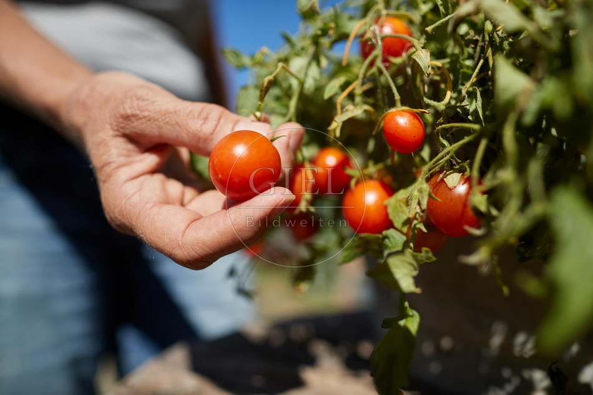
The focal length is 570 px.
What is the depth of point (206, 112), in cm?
27.9
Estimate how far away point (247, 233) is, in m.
0.248
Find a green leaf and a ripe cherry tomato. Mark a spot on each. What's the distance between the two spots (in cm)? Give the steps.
Green leaf: at (395, 354), depth ≈ 24.0 cm
Ripe cherry tomato: at (244, 165), depth ≈ 24.6 cm
Offset across the image ≈ 10.2 cm
Depth offset = 24.6 - 24.0 = 0.6 cm
Distance = √(offset across the image² + depth offset²) = √(10.2² + 0.6²) = 10.2 cm
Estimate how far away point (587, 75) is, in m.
0.156
